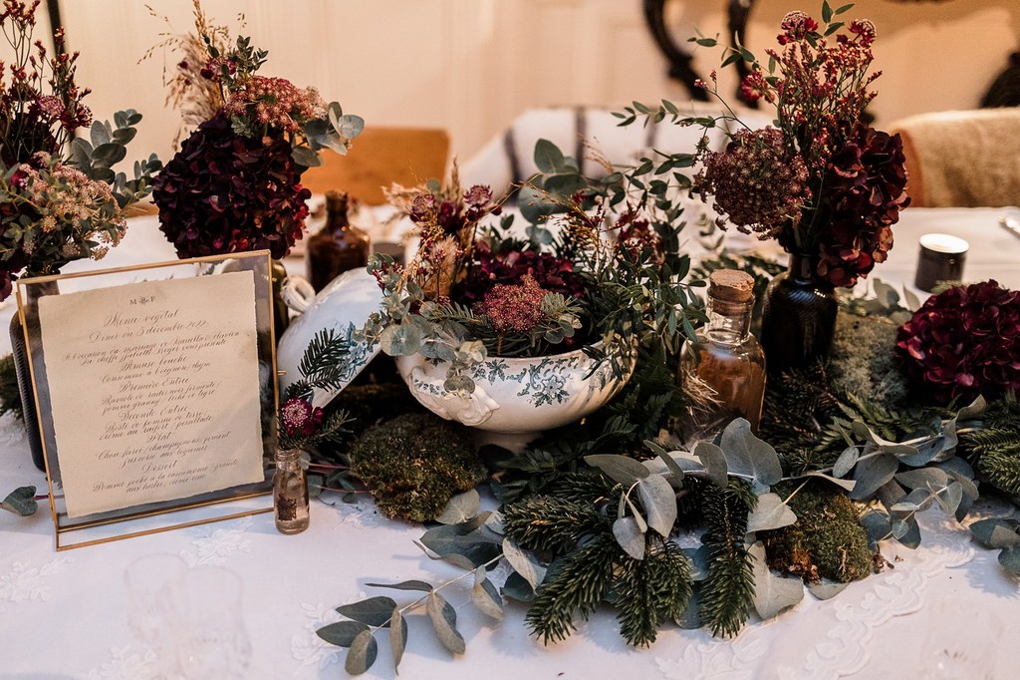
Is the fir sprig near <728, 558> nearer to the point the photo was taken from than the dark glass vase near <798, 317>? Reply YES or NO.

YES

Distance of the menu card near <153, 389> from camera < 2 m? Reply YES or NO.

YES

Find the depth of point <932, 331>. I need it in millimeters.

1257

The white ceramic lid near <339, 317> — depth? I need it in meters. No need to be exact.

1.22

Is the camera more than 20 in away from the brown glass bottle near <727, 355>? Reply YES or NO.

YES

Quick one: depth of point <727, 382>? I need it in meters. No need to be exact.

1.19

